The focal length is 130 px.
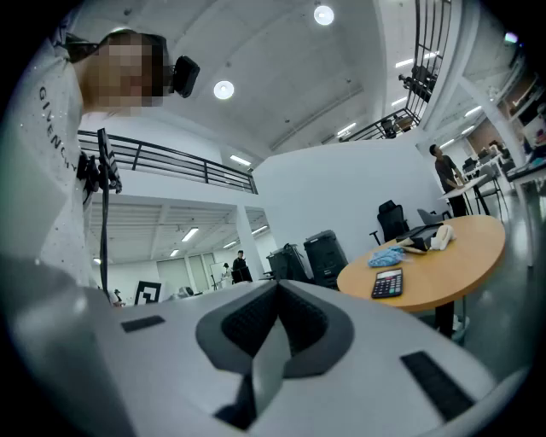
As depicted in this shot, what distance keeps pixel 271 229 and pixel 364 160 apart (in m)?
2.697

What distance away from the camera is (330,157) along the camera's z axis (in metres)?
2.613

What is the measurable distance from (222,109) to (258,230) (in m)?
4.543

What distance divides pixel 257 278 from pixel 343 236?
1974mm

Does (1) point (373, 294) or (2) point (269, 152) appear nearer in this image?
(1) point (373, 294)

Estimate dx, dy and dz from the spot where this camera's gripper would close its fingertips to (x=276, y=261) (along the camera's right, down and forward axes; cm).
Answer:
(1.1, 79.6, 233.1)

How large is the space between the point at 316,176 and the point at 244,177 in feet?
7.024

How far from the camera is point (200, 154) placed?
284.9cm

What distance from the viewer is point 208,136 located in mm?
3251

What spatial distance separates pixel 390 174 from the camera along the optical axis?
1998 millimetres

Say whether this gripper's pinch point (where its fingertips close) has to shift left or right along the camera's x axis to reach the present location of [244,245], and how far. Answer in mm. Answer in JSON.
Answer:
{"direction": "left", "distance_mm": 703}

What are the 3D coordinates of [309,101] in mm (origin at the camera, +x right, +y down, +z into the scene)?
(1186, -4227, 3683)

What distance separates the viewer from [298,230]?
2959 mm

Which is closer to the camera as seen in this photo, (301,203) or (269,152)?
(301,203)

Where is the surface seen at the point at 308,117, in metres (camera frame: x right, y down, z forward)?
(1.284, -4.077, 4.367)

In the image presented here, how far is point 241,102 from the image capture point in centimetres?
320.3

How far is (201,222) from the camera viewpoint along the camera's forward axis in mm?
3460

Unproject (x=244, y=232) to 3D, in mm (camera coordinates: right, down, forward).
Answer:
(-710, 321, 2785)

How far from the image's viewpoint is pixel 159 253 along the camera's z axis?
3669 millimetres

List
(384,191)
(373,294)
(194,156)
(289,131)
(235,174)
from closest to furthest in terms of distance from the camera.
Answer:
(373,294) < (384,191) < (194,156) < (235,174) < (289,131)

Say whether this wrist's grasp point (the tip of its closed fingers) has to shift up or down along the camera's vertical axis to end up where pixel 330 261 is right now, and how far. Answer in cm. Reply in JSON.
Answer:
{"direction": "down", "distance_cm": 66.1}

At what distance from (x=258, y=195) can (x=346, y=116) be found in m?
5.302

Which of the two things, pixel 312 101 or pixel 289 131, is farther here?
pixel 289 131

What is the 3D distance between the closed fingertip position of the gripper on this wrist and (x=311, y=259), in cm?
222.7

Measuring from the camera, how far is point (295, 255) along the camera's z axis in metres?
2.503

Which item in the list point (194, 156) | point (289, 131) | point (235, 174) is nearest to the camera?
point (194, 156)

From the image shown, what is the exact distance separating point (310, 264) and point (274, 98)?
4.916 m
